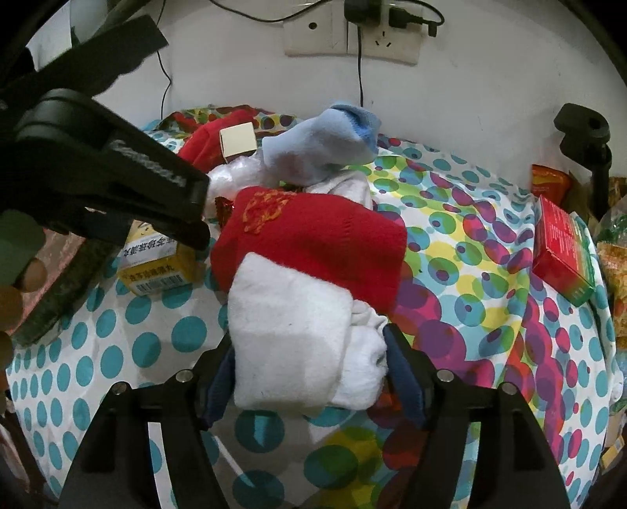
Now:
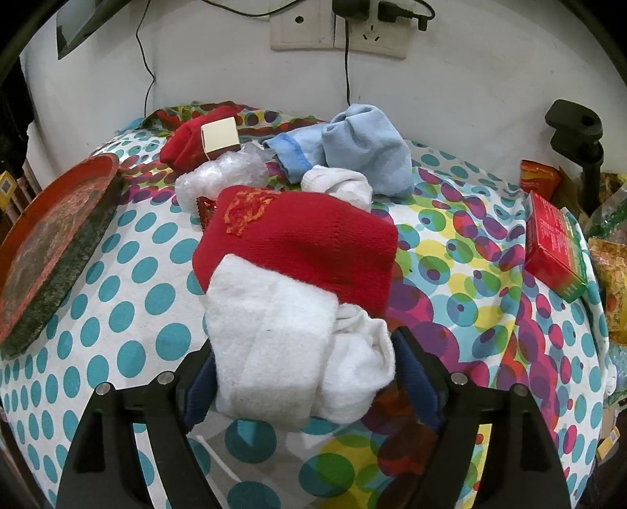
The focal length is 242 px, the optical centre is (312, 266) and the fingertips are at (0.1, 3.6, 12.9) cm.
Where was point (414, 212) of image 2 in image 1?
[425, 215]
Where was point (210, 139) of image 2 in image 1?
[229, 143]
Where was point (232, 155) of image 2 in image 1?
[249, 157]
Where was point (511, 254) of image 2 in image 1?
[519, 257]
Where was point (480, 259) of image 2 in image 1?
[488, 261]
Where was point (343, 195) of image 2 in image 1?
[354, 196]
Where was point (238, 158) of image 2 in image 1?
[255, 161]
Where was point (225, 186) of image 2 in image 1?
[243, 187]
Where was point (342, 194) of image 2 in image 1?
[353, 196]
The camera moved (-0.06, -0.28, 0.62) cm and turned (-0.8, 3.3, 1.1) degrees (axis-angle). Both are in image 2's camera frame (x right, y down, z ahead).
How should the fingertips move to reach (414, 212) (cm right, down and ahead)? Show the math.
Same point in image 1: (425, 215)
Lens distortion: small
With the camera's turn undone = (425, 215) rotated by (0.8, -3.3, -1.1) degrees = (408, 211)
Disparity in x = 408 - 414 = -6 px, too small to triangulate
Depth: about 18.0 cm
Right of the camera: about 8.2 cm
Down from the camera: about -4.3 cm
Offset = (right, down, depth) - fingertips = (8.2, -4.3, 18.0) - (0.1, 3.6, 12.9) = (8.1, -7.9, 5.1) cm
Between the fingers? no
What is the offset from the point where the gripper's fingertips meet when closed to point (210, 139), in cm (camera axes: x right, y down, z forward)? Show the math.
Same point in image 1: (229, 143)
Lens distortion: too large to triangulate
Depth: about 15.6 cm
Right of the camera: about -7.9 cm
Down from the camera: about -9.8 cm
Offset = (right, down, depth) - fingertips = (-7.9, -9.8, 15.6) - (0.1, 3.6, 12.9) = (-8.0, -13.4, 2.7) cm
Between the fingers? no
